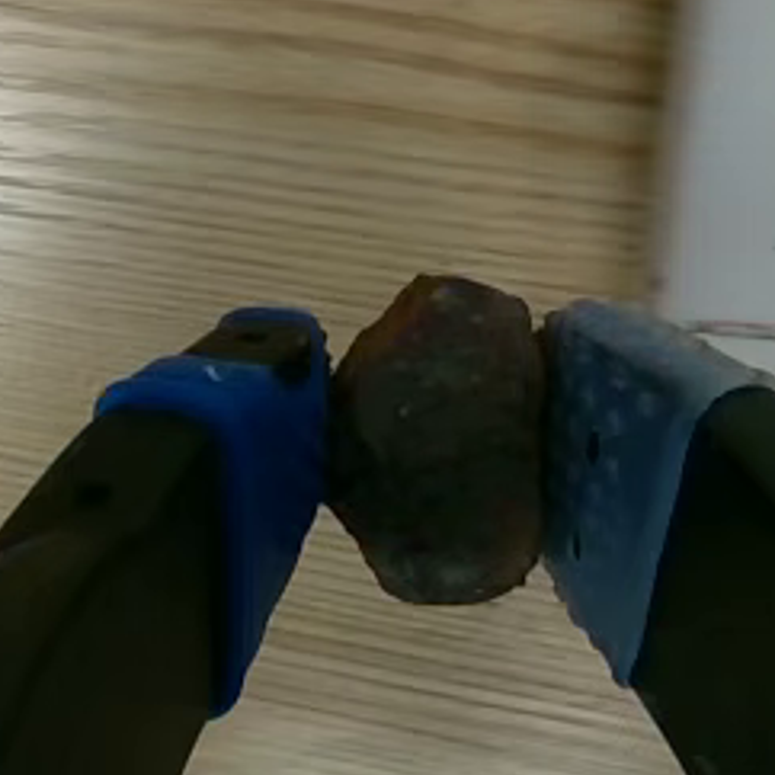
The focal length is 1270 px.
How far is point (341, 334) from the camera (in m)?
0.142
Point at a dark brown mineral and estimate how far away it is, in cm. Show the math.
Location: (433, 443)
Endpoints: (331, 440), (542, 440)
Size in pixels = 542 - 331 = 211 px
Physical size: about 2.2 cm
Distance from the camera = focal length * physical size / size in pixels = 1270 * 2.2 / 211 = 13.2 cm
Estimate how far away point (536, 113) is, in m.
0.123
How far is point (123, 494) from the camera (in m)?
0.100
